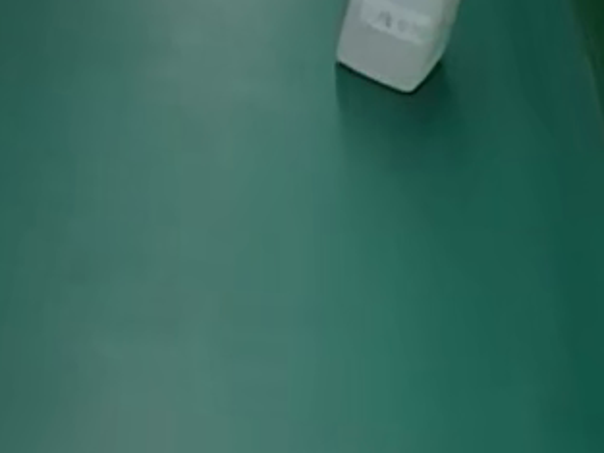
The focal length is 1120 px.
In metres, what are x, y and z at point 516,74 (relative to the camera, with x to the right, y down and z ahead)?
(0.121, -0.087, 0.647)

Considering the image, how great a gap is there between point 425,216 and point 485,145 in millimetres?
65

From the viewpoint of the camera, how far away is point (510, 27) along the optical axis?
2.103ft

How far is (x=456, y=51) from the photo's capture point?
643 millimetres

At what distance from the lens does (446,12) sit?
2.013ft

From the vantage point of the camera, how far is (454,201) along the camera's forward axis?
24.17 inches

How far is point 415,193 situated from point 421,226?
0.021 metres

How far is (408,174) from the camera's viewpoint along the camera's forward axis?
2.038 feet

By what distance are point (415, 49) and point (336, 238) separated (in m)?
0.126

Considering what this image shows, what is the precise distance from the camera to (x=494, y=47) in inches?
25.36

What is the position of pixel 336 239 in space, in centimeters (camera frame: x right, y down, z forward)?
(1.7, 0.6, 57.5)

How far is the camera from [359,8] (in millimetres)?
624

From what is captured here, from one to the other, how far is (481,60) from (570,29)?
5.3cm

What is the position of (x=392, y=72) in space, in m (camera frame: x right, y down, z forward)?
(0.051, -0.088, 0.639)

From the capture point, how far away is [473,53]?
0.644m

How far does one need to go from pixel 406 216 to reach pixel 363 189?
2.7cm

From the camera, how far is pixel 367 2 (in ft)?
2.025
